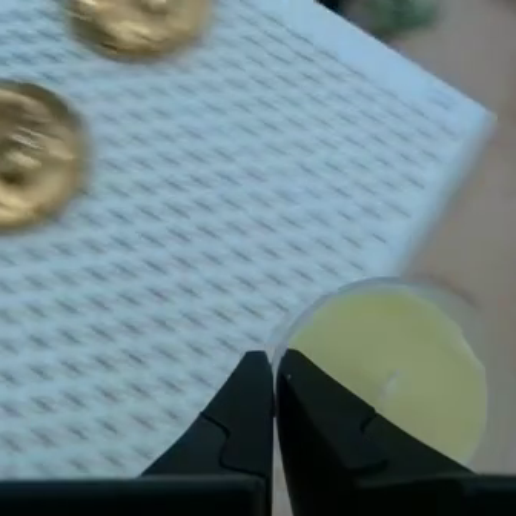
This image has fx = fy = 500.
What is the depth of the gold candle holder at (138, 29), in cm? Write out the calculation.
Real size ≈ 5.4 cm
Edge pixels: (77, 30), (201, 30)
Size in the image = 201 − 77 = 124 px
Depth = focal length × real size ÷ size in the image = 500 × 5.4 ÷ 124 = 21.8 cm
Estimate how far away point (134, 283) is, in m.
0.189
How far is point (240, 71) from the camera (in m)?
0.221
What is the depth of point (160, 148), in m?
0.207
